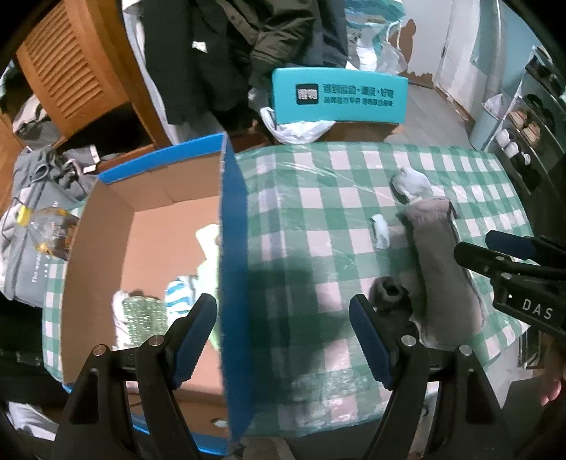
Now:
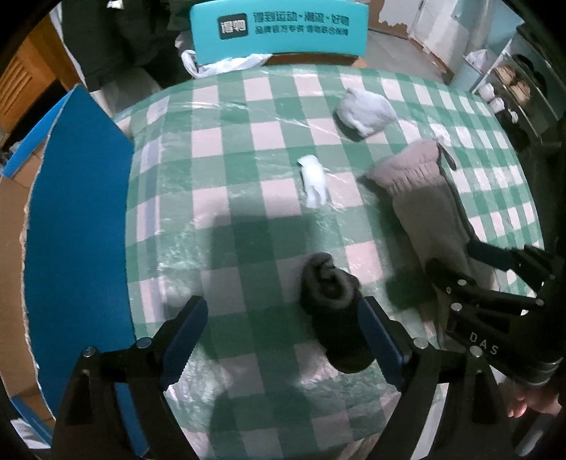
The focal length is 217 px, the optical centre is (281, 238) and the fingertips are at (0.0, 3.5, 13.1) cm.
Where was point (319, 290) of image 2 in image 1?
[386, 292]
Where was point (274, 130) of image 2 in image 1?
[354, 193]
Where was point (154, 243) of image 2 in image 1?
[282, 263]
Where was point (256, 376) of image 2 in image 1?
[346, 355]
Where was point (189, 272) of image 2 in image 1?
[307, 284]
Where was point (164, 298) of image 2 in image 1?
[290, 300]
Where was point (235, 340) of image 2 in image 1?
[333, 330]
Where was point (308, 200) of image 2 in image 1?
[378, 243]
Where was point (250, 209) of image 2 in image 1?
[344, 246]
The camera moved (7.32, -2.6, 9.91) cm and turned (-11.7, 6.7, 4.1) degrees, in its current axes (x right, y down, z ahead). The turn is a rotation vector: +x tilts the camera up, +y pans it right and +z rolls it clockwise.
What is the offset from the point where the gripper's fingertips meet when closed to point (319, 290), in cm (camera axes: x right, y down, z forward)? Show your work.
Same point in image 1: (386, 292)
Lens distortion: too large to triangulate
Depth by eye: about 13.6 cm
Right of the camera: about 2.5 cm
Down from the camera: about 3.4 cm
From the fingertips = (right, down, depth) - fingertips = (2.5, 3.4, 13.6) - (0.0, 3.5, 13.1) = (2.5, -0.1, 0.5) cm
Would closing now pinch that exact spot? maybe
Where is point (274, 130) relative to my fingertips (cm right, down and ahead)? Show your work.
Same point in image 1: (354, 193)
Lens distortion: too large to triangulate
Depth by eye: about 19.8 cm
Right of the camera: about -0.7 cm
Down from the camera: about -10.8 cm
From the fingertips = (right, down, depth) - fingertips = (-0.7, -10.8, 19.8) - (0.0, 3.5, 13.1) = (-0.7, -14.3, 6.7) cm
Would closing now pinch that exact spot? no
